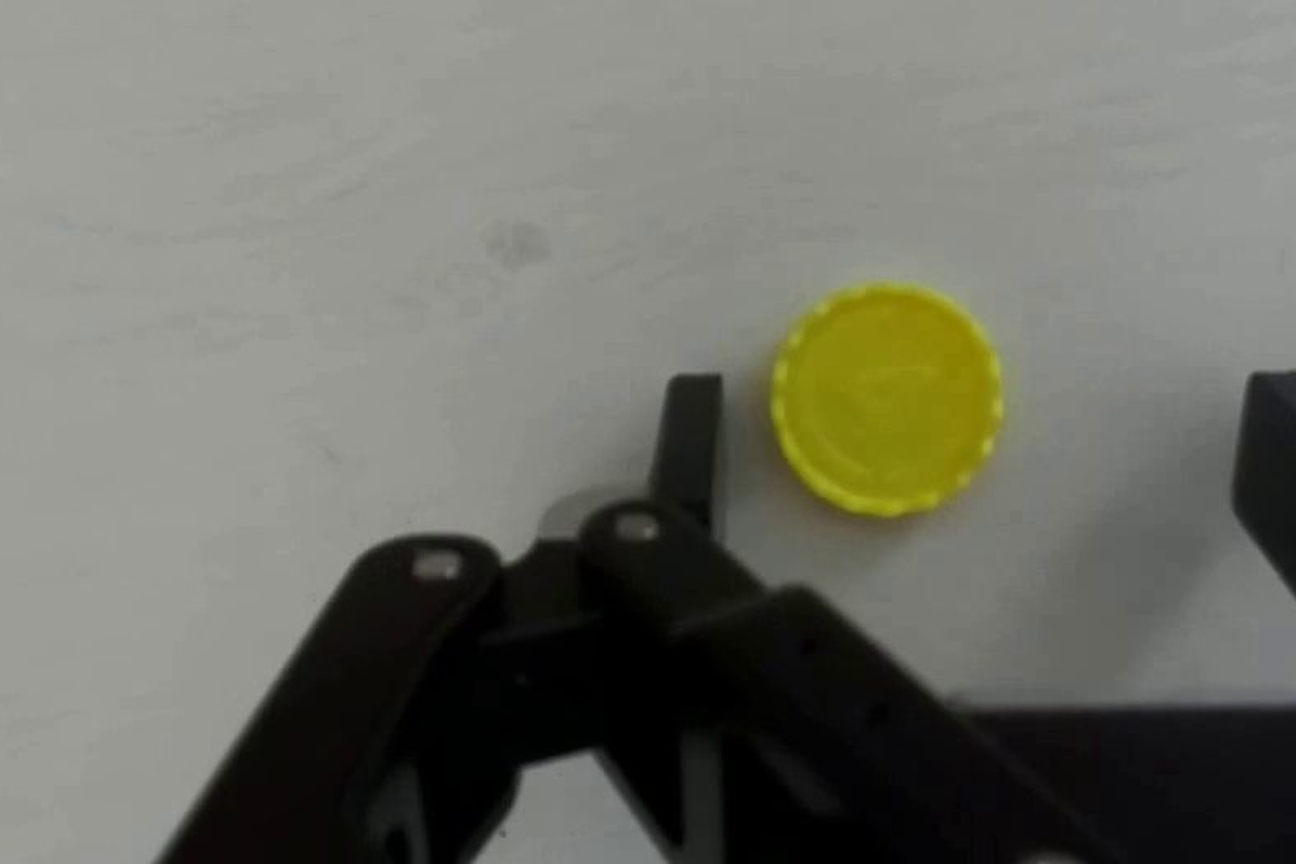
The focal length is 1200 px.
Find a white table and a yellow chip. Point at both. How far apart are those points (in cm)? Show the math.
White table: pixel (207, 179), depth ≈ 16.3 cm
Yellow chip: pixel (886, 400), depth ≈ 16.4 cm
Difference across the image ≈ 9.7 cm
Depth difference = 16.4 - 16.3 = 0.1 cm
Straight-line distance = sqrt(difference across the image^2 + depth difference^2) = sqrt(9.7^2 + 0.1^2) = 9.7 cm
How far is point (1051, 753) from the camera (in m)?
0.09
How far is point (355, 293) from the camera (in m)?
0.16
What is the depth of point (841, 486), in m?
0.16
